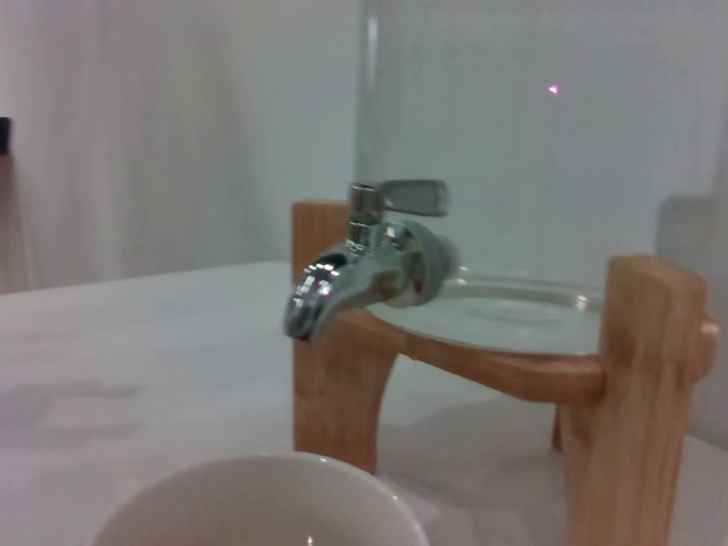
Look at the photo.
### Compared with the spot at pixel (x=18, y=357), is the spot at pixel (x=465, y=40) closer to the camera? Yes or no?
yes

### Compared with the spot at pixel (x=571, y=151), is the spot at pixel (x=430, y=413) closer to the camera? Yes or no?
no

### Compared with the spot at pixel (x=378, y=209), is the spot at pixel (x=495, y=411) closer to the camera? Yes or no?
no

